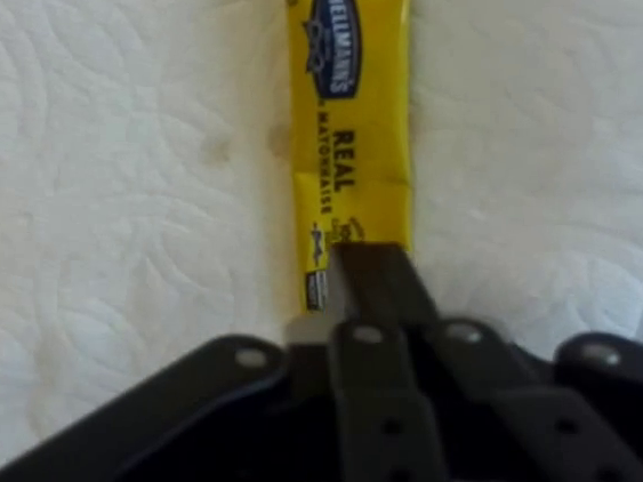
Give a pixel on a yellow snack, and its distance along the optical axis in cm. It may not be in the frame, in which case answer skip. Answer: (370, 118), 19 cm
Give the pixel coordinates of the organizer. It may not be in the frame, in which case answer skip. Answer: skip
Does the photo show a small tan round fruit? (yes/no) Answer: no
